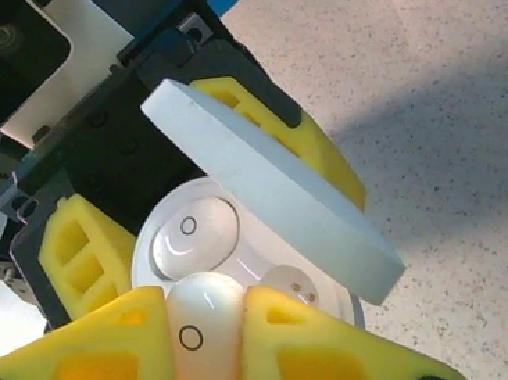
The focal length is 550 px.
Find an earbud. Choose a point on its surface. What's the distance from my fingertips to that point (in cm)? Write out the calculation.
Where the fingertips would meet: at (208, 319), depth: about 9.3 cm
Earbud: at (200, 236), depth: about 12.4 cm
Forward = object depth - fingertip depth = 12.4 - 9.3 = 3.1 cm
Right of the fingertips: about -0.1 cm
Down from the fingertips: about -0.7 cm
Straight-line distance = sqrt(forward^2 + right^2 + down^2) = sqrt(3.1^2 + (-0.1)^2 + (-0.7)^2) = 3.2 cm
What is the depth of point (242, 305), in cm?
8.5
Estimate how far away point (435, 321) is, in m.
0.342
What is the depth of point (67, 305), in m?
0.140
